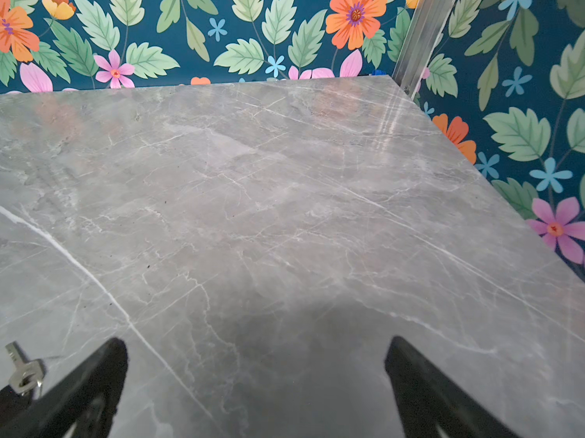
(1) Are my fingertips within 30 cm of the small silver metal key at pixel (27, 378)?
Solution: Yes
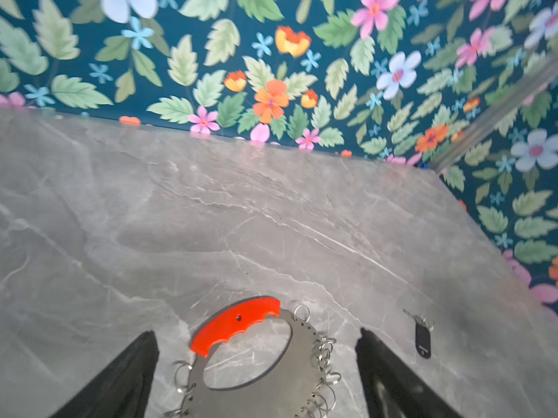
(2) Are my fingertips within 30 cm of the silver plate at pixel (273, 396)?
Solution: Yes
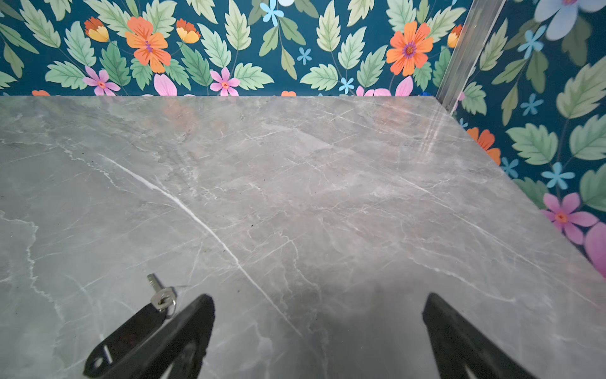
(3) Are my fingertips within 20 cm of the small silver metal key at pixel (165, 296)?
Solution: Yes
